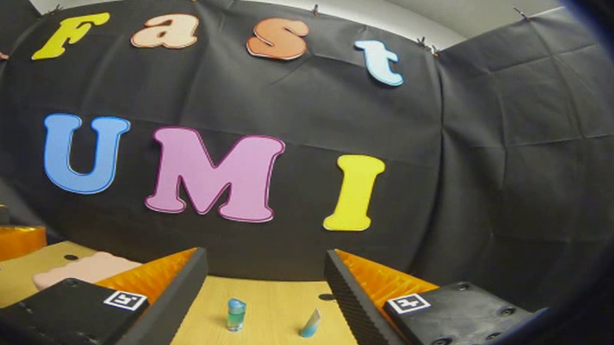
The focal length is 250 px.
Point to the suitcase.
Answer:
(83,268)

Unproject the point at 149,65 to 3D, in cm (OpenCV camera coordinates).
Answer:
(-48.6, -38.5, 58.6)

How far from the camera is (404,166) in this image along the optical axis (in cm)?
85.5

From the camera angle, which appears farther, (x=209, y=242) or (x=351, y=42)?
(x=351, y=42)

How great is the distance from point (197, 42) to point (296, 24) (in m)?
0.382

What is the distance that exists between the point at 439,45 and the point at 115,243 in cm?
280.5

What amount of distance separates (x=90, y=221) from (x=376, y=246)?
97.7 cm

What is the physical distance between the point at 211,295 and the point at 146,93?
2.405 feet

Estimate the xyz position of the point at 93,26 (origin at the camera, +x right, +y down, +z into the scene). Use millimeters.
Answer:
(-767, -621, 483)

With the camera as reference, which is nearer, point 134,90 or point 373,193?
point 134,90

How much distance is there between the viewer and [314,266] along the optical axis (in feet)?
2.519

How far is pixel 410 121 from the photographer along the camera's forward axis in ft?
2.878

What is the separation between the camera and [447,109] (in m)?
0.952

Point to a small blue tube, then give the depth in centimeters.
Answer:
[310,325], 49.4 centimeters

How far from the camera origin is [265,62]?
0.710m

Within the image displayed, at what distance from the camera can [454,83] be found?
3.168 feet

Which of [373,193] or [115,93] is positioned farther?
[373,193]

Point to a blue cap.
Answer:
(235,314)

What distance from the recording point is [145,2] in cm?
56.3

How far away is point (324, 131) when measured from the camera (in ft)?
2.482
